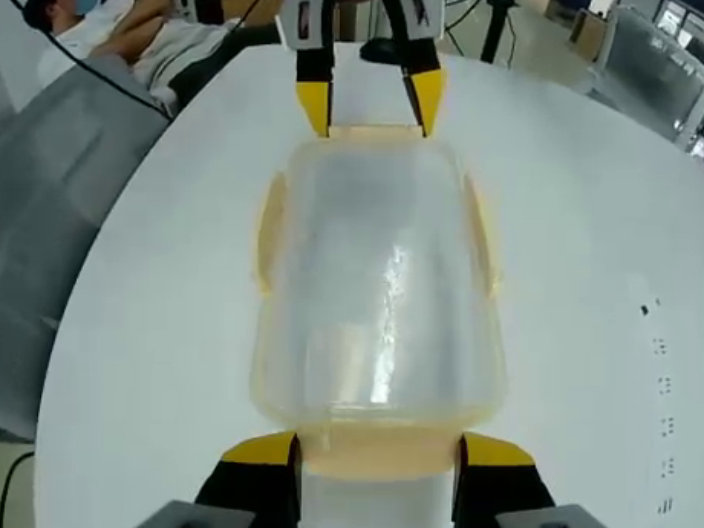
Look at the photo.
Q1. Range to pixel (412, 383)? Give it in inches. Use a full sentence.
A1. The estimated depth of pixel (412, 383) from the camera is 7.5 in.

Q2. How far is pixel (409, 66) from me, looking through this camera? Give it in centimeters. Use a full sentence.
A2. Measured from the camera, pixel (409, 66) is 17.2 cm away.

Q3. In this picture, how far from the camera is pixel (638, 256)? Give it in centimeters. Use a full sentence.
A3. From where the picture was taken, pixel (638, 256) is about 26.4 cm away.

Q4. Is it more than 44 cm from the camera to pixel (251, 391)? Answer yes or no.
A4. No

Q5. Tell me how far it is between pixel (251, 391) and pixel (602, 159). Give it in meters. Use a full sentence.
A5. The distance separating pixel (251, 391) and pixel (602, 159) is roughly 0.522 m.

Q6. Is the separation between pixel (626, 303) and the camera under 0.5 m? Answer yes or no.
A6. Yes

